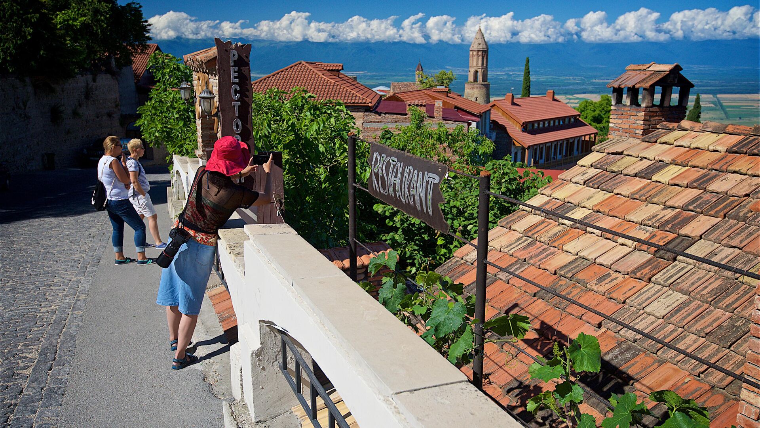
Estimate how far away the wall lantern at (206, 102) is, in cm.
789.1
